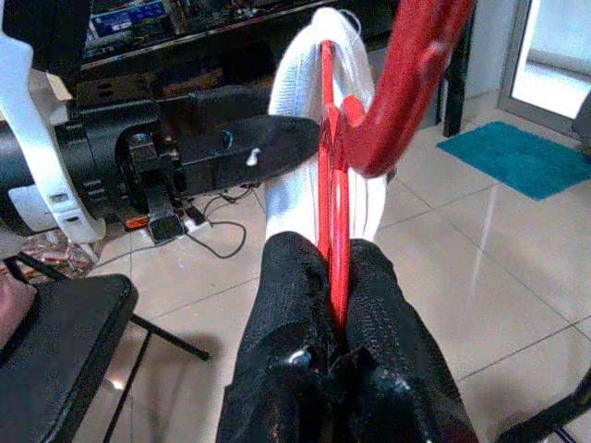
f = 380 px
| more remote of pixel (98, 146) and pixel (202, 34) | pixel (202, 34) |
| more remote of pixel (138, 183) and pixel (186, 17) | pixel (186, 17) |
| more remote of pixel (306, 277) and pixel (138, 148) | pixel (138, 148) |
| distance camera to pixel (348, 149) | 68 mm |
